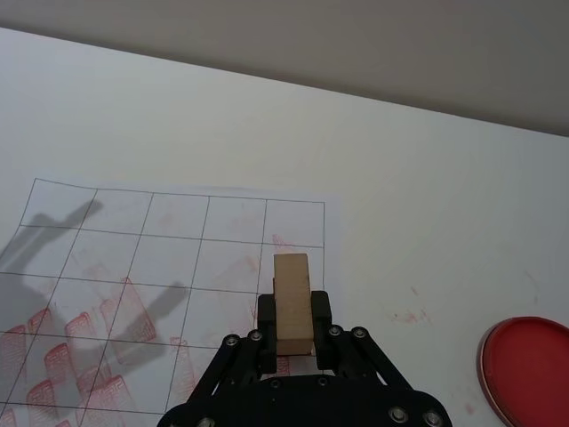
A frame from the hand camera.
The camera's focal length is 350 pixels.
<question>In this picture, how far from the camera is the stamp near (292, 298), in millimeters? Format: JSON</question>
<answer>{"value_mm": 170}</answer>
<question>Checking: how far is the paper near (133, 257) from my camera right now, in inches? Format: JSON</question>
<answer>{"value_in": 8.9}</answer>
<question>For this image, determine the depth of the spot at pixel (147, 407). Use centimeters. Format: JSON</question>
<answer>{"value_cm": 18.6}</answer>
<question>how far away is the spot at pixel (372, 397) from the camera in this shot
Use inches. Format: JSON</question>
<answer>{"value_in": 4.1}</answer>
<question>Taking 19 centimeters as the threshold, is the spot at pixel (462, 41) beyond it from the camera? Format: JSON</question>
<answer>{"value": true}</answer>
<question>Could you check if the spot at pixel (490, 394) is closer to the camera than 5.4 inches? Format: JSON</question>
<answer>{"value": false}</answer>
